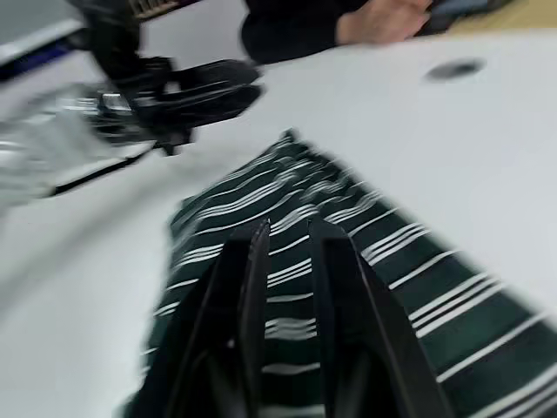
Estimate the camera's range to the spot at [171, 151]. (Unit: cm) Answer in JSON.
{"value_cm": 22.6}
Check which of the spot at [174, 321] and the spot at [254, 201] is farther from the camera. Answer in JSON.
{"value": "spot at [254, 201]"}
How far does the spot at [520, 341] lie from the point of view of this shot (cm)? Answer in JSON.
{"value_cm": 10.3}
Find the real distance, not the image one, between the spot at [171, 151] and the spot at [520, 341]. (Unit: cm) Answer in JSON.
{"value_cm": 24.9}
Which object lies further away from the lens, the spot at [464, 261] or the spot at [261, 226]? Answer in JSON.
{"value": "spot at [464, 261]"}
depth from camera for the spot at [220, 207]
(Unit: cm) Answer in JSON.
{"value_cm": 23.4}
